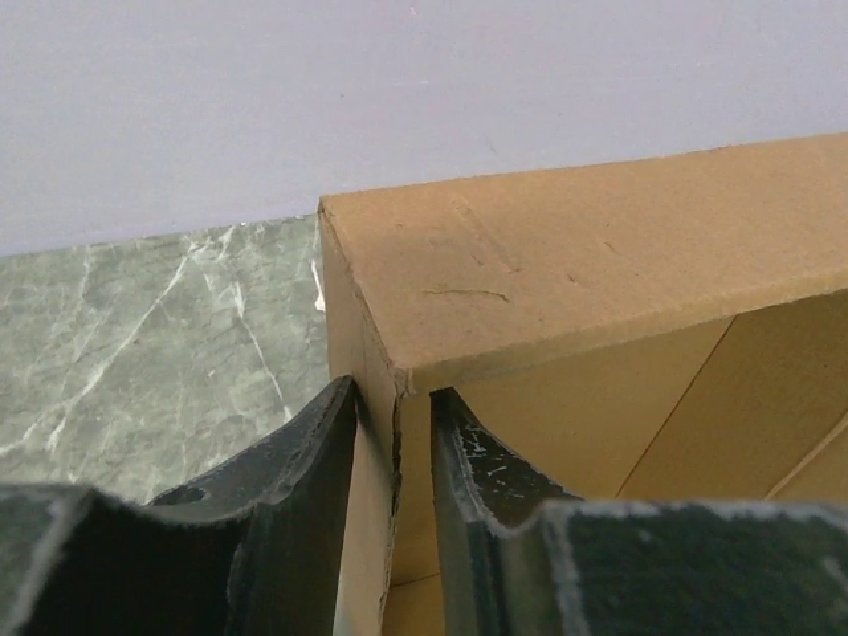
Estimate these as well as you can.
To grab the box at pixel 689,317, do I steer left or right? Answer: The box at pixel 689,317? right.
